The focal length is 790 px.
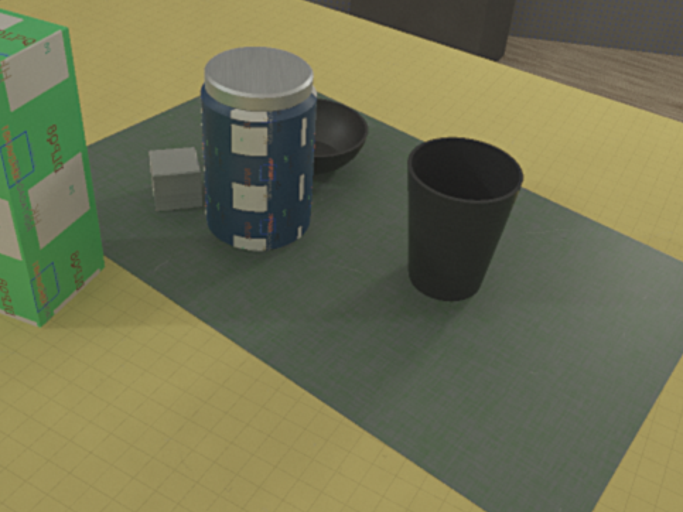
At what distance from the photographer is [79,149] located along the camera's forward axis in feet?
1.851

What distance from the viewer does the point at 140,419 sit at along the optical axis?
53.5 centimetres

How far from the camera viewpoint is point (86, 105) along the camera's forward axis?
0.832 metres

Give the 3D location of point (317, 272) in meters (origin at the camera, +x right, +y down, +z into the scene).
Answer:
(-0.019, 0.013, 0.655)

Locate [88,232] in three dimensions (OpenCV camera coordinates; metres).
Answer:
(-0.189, -0.018, 0.607)

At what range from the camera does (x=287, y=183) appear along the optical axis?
62.8 centimetres

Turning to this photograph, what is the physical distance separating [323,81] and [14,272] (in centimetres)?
45.5

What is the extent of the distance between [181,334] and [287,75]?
8.24 inches

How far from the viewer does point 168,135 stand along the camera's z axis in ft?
2.618

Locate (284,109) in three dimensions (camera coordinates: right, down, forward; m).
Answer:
(-0.042, -0.110, 0.588)

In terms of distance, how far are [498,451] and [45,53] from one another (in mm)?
388

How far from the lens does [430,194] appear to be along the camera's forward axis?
565 mm

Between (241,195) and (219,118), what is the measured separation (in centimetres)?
6.8

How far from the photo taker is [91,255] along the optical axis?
620 mm

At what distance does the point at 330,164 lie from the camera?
727mm

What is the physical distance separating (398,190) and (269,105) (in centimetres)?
20.9

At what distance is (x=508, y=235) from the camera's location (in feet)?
2.323
